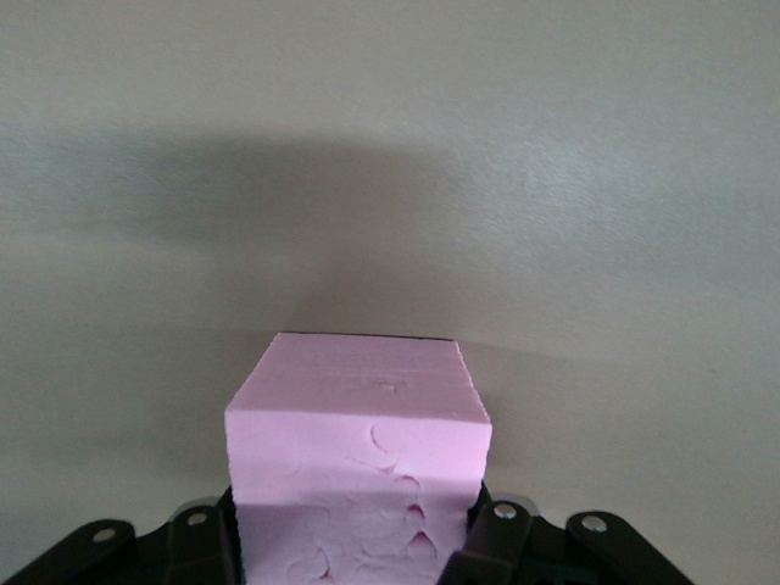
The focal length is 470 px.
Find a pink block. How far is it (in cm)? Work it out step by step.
Position in the image: (358, 435)
Edge pixels: (229, 458), (485, 458)
Span in the image = 485 - 229 = 256 px
True span ~ 6.0 cm
Distance = focal length * true span / span in the image = 470 * 6.0 / 256 = 11.0 cm
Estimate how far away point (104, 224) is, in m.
0.158
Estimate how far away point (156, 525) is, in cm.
18.2
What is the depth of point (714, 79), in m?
0.148
